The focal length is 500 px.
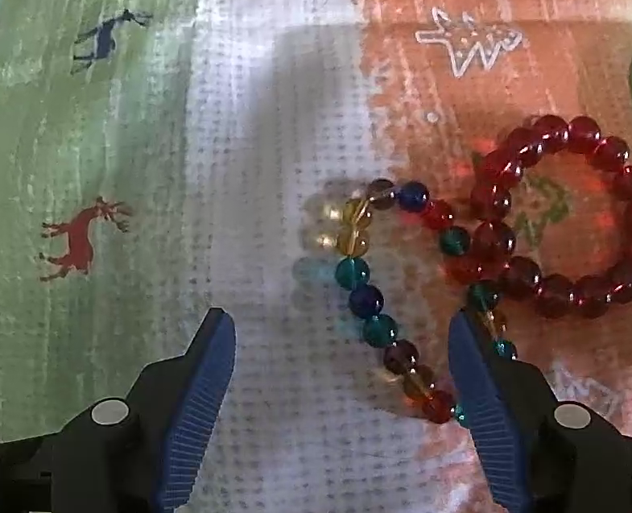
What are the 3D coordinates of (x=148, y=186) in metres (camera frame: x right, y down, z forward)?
(-0.053, -0.021, 0.150)

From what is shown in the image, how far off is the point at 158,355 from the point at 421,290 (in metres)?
0.08

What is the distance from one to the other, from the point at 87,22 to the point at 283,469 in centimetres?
18.2

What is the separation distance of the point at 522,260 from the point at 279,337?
73mm

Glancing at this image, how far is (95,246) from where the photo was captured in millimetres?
145

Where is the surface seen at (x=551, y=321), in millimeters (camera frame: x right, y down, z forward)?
(70, 21, 136)

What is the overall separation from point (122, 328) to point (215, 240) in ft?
0.13

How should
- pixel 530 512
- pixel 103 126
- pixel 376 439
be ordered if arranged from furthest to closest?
1. pixel 103 126
2. pixel 376 439
3. pixel 530 512

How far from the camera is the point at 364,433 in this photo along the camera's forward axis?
12.6 cm

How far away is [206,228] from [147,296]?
0.089 ft

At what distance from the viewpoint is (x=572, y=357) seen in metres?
0.13

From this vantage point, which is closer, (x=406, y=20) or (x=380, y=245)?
(x=380, y=245)

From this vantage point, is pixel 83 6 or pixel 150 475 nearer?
pixel 150 475

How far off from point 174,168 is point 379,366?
3.42 inches

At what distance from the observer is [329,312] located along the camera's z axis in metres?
0.14

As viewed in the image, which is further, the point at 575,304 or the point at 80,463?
the point at 575,304

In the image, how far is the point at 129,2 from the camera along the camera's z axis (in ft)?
0.57

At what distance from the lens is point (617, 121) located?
15.4cm

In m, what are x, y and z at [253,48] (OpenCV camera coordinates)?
(-0.023, -0.074, 0.165)

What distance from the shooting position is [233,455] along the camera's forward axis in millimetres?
124

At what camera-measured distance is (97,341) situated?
13.5cm

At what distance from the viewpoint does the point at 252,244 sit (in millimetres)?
143

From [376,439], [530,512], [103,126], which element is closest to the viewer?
[530,512]
